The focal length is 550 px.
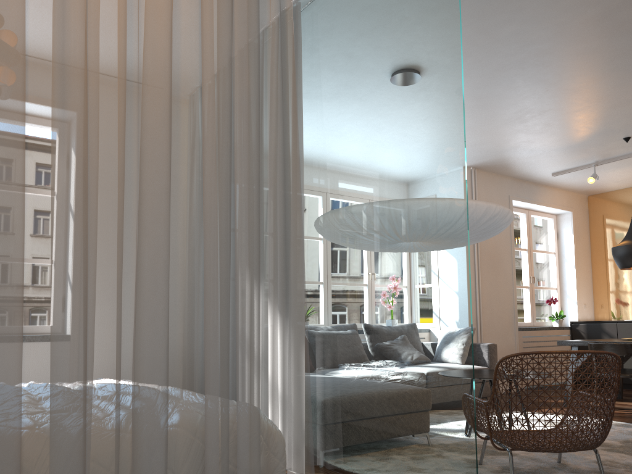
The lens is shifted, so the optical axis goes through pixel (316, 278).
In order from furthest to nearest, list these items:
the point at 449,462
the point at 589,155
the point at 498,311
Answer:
the point at 498,311 → the point at 589,155 → the point at 449,462

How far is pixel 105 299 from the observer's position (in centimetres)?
137

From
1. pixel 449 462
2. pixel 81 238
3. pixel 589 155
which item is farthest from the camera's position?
pixel 589 155

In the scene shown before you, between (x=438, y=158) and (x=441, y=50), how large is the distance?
48 cm

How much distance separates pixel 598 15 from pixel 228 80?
294 centimetres

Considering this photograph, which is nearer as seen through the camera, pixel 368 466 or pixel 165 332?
pixel 165 332

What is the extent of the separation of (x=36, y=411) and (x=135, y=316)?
1.04 feet

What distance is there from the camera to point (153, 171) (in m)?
1.46

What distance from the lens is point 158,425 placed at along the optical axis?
55.4 inches

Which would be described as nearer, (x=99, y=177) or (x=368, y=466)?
(x=99, y=177)

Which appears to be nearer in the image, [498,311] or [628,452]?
[628,452]

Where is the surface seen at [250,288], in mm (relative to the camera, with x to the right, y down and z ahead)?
(-191, 31, 1599)

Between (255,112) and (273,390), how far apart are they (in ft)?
2.78

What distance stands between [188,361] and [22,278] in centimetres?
48

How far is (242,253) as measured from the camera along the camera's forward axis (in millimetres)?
1599

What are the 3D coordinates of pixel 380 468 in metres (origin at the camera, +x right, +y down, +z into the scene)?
(0.31, 0.91, 2.60)

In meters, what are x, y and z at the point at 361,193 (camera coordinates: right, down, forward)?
(0.24, -0.43, 2.80)

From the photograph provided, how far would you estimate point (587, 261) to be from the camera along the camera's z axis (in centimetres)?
816

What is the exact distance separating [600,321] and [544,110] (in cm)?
365

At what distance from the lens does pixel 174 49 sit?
1.59 meters

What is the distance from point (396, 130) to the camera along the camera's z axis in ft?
8.54

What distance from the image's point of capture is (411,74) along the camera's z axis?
254 centimetres

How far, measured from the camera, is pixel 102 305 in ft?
4.46
